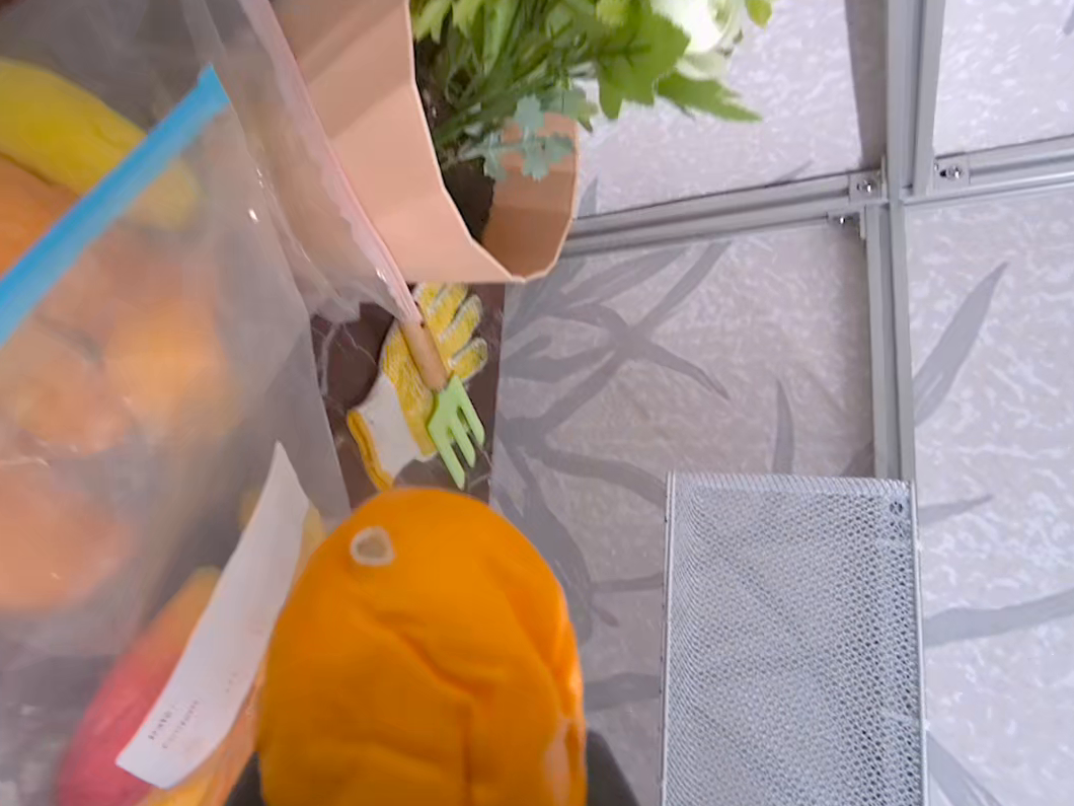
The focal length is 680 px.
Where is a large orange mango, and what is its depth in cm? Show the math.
Pixel: (423, 675)
Edge pixels: (257, 745), (583, 739)
Apparent size = √((583 − 257)² + (745 − 739)²) = 326 px
Physical size ≈ 3.6 cm
Depth = focal length × physical size ÷ apparent size = 680 × 3.6 ÷ 326 = 7.5 cm
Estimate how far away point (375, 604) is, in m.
0.08
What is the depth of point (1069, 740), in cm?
51.1
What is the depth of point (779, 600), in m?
0.62
